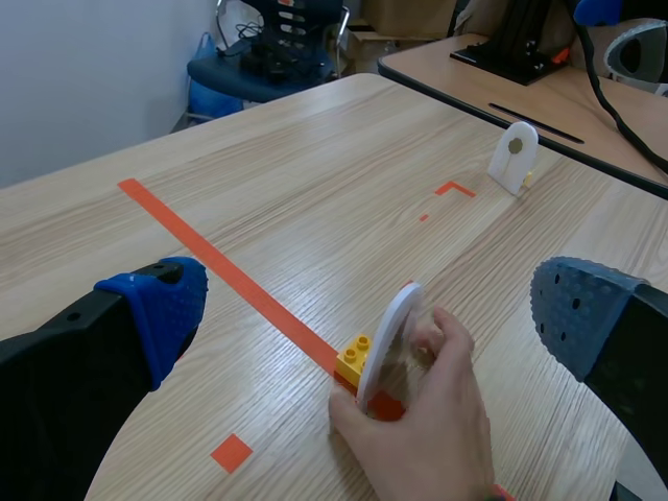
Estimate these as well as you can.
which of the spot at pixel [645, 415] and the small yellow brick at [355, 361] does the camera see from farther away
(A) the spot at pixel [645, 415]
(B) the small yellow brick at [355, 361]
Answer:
B
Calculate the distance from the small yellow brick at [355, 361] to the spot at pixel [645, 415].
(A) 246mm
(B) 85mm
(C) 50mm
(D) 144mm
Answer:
A
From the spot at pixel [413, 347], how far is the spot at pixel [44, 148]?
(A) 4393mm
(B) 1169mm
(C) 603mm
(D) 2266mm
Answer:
B
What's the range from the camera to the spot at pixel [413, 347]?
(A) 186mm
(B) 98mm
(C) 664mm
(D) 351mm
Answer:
D
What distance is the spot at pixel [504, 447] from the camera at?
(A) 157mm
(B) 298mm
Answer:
B
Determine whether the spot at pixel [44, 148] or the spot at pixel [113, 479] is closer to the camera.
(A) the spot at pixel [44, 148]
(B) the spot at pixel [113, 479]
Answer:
B
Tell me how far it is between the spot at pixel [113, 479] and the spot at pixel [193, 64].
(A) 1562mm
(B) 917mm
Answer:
A
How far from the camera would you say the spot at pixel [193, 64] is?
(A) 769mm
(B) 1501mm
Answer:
B
